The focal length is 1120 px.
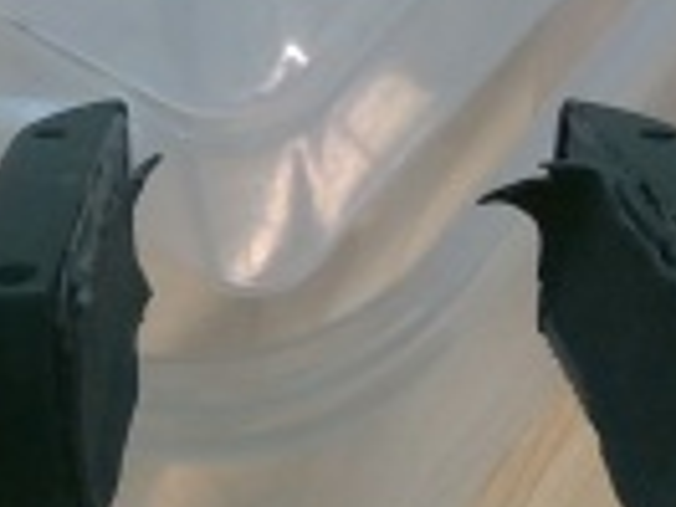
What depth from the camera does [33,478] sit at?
0.268ft

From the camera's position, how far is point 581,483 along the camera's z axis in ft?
0.697

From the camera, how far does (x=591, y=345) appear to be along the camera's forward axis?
0.334 ft

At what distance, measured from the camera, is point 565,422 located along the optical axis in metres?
0.220

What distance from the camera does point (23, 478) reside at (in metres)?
0.082
